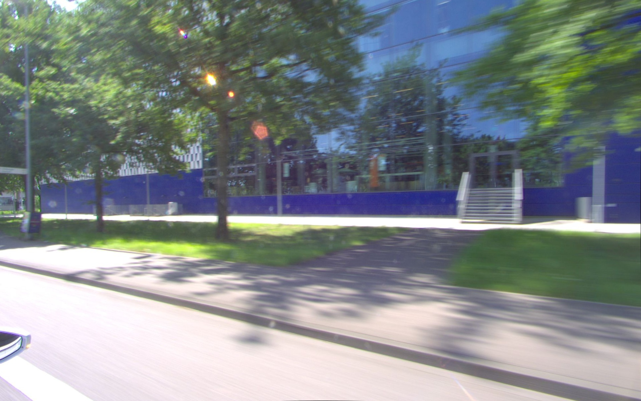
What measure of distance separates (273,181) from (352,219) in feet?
85.5

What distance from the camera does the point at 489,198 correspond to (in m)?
18.9

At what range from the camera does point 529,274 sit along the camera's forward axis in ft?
18.7

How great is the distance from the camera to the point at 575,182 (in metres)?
18.8

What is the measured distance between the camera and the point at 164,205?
38.7m

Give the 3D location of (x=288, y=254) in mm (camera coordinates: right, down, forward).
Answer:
(-758, 1082, 7705)

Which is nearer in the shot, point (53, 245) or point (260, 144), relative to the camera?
point (53, 245)

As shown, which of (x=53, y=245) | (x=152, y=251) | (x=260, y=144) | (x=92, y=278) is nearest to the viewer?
(x=92, y=278)

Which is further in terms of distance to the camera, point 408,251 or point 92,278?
point 408,251

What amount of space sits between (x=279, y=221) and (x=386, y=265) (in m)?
15.8

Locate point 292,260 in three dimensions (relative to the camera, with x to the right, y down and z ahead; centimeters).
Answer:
(-64, 119, 753)

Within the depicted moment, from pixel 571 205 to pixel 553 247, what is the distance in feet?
42.3

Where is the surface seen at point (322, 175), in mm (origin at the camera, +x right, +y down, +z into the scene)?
(139, -4021, 44020)

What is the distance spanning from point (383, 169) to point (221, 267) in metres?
34.4

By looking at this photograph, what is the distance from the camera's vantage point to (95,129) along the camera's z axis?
15813mm

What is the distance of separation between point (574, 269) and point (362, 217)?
18556mm

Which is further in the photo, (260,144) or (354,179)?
(354,179)

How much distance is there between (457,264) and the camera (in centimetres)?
684

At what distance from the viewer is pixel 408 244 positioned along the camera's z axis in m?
10.5

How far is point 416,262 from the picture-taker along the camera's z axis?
7.44 m

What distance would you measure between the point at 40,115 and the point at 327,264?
16953mm

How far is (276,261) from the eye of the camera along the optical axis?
24.8 feet

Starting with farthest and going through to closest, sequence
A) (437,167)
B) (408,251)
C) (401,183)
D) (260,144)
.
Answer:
(437,167), (401,183), (260,144), (408,251)
